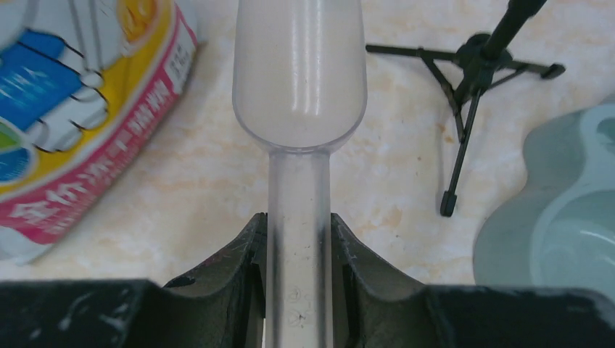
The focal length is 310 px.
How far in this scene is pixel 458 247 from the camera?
0.268 metres

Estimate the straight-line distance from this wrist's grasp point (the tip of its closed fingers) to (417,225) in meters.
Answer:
0.163

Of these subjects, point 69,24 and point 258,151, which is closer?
point 69,24

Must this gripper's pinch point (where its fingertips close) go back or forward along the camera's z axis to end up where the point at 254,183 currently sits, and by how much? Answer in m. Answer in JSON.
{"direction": "forward", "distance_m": 0.147}

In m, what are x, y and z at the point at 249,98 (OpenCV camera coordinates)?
(-0.022, -0.030, 0.121)

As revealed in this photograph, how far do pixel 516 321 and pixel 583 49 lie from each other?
0.418 metres

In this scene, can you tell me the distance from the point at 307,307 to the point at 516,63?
27.6cm

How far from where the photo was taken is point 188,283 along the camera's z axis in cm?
7.1

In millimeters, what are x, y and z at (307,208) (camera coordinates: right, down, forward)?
(0, 12, 115)

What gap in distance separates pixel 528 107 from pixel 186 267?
14.04 inches

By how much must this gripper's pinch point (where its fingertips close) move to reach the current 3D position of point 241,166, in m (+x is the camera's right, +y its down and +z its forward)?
(-0.059, -0.030, 0.153)

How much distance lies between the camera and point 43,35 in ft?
0.564

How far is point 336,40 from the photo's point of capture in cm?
12.4

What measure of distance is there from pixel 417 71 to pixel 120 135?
0.283 metres

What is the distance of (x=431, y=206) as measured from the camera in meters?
0.280

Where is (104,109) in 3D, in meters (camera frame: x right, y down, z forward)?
(-0.143, -0.047, 0.218)

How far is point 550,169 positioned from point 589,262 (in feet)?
0.270

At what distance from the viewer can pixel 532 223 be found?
8.82 inches

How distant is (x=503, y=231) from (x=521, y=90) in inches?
6.11

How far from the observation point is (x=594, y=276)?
0.252 meters

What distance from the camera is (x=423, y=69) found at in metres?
0.324

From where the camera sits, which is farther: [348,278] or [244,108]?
[244,108]

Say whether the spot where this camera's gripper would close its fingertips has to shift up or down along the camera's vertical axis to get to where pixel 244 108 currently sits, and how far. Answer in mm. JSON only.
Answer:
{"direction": "up", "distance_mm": 47}

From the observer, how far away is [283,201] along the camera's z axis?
0.380ft

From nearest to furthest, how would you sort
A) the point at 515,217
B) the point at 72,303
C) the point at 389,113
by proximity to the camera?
the point at 72,303 → the point at 515,217 → the point at 389,113

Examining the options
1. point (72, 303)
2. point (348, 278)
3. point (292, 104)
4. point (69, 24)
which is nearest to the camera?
point (72, 303)
